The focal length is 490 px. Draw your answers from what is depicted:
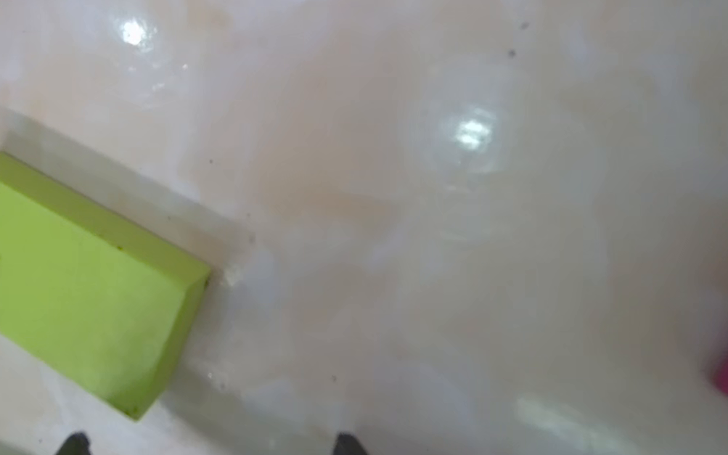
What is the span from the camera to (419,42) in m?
0.09

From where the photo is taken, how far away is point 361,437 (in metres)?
0.10

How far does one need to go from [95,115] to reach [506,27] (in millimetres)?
83

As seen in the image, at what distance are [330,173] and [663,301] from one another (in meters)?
0.06

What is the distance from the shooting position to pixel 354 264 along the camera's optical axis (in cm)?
10.0

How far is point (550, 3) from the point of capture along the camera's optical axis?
9.4cm

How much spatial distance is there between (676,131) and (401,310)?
0.170 feet

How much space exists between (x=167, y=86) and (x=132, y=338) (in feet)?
0.16

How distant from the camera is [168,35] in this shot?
94 millimetres

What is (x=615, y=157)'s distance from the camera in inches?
3.82

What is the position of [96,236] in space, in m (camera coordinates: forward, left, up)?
(0.084, 0.051, -0.002)

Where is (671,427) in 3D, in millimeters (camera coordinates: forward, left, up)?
(103, -49, -31)

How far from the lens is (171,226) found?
0.325 ft

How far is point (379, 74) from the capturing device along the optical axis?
9.5 cm

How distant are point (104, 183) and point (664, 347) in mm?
109

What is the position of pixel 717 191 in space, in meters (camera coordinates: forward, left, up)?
(0.098, -0.053, 0.006)

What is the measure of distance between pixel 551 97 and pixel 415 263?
35 mm

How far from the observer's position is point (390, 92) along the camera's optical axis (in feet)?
0.31
